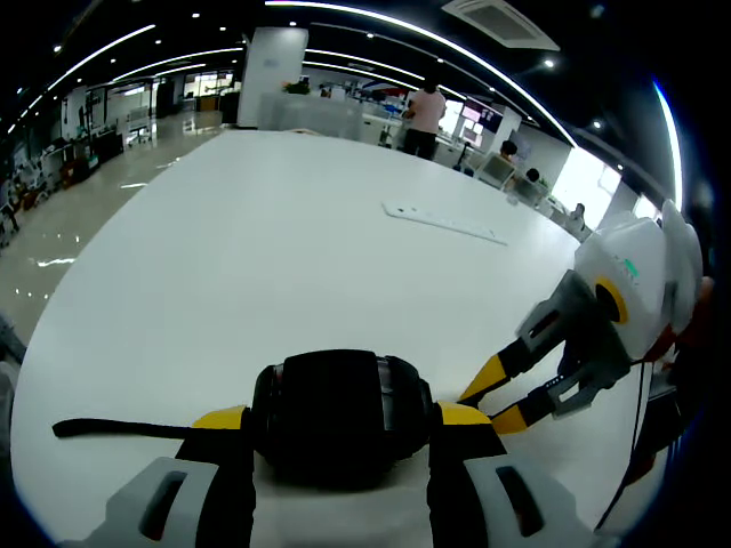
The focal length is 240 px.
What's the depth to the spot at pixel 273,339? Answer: about 18.1 cm
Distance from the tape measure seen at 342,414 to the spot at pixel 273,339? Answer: about 12.4 cm
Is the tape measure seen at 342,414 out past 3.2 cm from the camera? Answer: yes
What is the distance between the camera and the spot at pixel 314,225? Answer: about 30.6 cm
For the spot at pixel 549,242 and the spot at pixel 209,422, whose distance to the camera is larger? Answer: the spot at pixel 549,242
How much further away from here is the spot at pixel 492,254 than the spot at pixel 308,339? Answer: about 20.4 cm
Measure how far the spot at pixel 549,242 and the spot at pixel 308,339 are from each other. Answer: about 89.9 cm
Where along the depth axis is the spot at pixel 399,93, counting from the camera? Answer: about 404.7 cm
